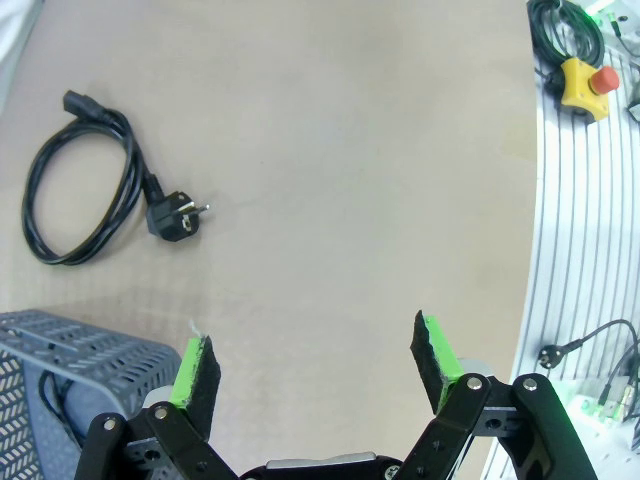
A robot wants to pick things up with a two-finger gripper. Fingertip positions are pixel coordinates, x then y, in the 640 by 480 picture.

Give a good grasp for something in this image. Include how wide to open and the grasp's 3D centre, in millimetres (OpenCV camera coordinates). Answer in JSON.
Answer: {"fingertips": [[108, 200], [133, 235]], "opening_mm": 43, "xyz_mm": [-178, -24, 289]}

